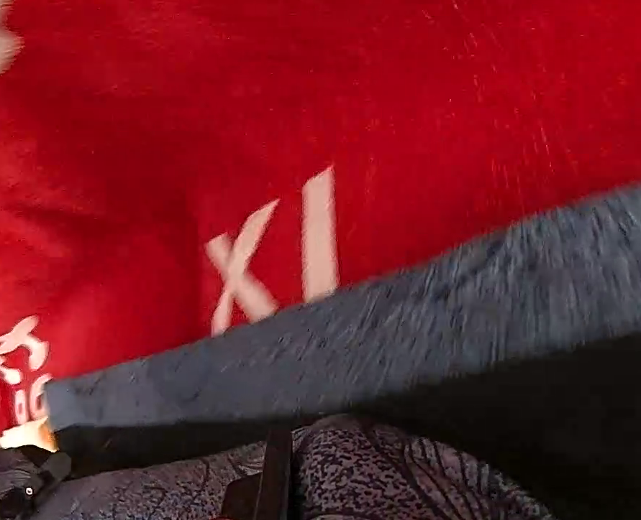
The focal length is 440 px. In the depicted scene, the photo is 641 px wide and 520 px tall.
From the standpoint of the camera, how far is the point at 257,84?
16.9 cm

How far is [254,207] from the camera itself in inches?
8.38

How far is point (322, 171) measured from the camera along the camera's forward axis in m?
0.18

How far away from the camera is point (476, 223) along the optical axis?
0.13m

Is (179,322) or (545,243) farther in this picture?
(179,322)

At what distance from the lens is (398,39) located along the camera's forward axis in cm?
14.3

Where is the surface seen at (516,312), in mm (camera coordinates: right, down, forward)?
(55, 13, 115)

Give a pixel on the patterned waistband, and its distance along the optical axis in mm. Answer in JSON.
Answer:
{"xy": [406, 490], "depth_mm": 90}

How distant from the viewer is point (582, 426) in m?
0.10

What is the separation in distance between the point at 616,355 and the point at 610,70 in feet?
0.27

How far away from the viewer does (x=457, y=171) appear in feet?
0.45

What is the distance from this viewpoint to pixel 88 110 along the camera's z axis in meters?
0.16

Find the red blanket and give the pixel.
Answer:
(313, 23)

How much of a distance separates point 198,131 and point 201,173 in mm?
32

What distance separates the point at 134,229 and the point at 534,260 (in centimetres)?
24.2

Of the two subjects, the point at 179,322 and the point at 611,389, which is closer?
the point at 611,389

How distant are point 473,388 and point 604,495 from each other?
0.05m

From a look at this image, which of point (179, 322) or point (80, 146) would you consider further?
point (179, 322)

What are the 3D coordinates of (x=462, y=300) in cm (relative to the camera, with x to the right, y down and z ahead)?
(4.2, 1.1, 12.8)
